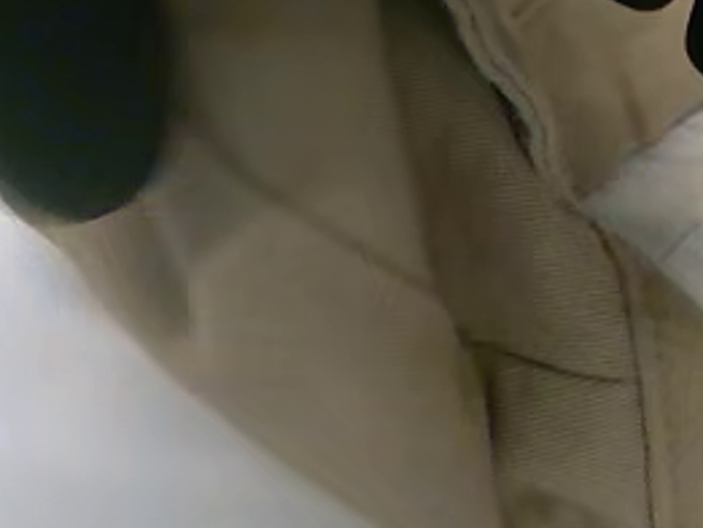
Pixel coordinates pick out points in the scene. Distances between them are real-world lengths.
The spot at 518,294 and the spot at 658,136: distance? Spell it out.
eight centimetres
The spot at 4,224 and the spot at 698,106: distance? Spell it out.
fourteen centimetres
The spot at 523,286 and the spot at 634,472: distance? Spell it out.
three centimetres
